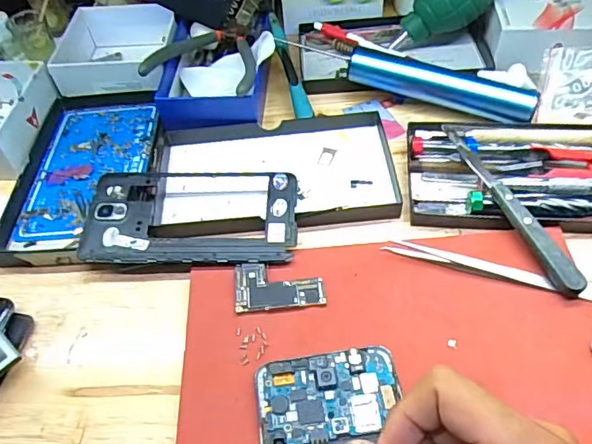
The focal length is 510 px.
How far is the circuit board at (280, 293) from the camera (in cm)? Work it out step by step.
Edges: (234, 289), (323, 281)
Real size ~ 5.7 cm
Size in pixels = sqrt((323 - 234)**2 + (289 - 281)**2) = 89 px
Depth = focal length * real size / size in pixels = 510 * 5.7 / 89 = 32.7 cm
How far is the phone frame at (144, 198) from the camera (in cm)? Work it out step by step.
Edges: (85, 218), (294, 217)
Real size ~ 14.7 cm
Size in pixels = sqrt((294 - 85)**2 + (218 - 217)**2) = 209 px
Depth = focal length * real size / size in pixels = 510 * 14.7 / 209 = 35.9 cm
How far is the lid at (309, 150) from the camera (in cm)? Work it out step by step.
Edges: (167, 186), (394, 164)
Real size ~ 17.6 cm
Size in pixels = sqrt((394 - 167)**2 + (186 - 164)**2) = 228 px
Depth = focal length * real size / size in pixels = 510 * 17.6 / 228 = 39.4 cm
